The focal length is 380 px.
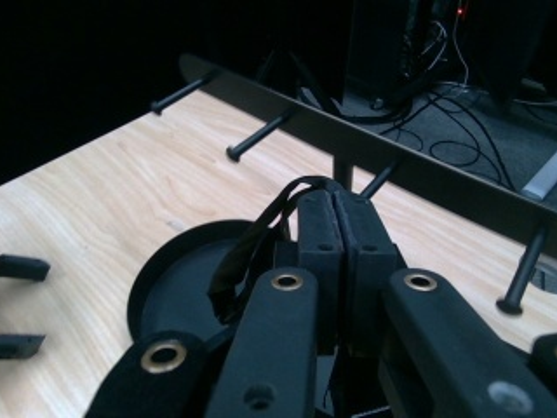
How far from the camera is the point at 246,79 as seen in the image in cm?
21.1

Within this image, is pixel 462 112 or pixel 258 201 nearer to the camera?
pixel 258 201

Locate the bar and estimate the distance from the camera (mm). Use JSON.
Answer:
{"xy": [420, 166], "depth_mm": 165}

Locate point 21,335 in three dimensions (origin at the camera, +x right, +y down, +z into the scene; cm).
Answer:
(-20.1, 9.9, 30.8)

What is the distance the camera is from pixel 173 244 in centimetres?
36.1

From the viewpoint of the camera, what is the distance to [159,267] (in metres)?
0.359

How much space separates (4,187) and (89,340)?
0.910 ft

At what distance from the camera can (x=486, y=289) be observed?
1.061 ft

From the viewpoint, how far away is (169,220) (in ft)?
1.383

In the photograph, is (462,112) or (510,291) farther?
(462,112)

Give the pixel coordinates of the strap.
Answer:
(248, 253)

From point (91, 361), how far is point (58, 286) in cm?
9.5

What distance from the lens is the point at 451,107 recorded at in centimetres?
165.2

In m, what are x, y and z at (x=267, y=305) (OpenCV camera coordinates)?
(-0.002, 0.017, 0.065)

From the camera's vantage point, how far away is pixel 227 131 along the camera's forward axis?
1.753 ft

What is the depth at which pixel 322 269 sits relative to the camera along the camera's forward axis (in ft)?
0.260

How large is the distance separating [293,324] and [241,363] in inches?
0.44

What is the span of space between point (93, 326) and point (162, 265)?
76 millimetres
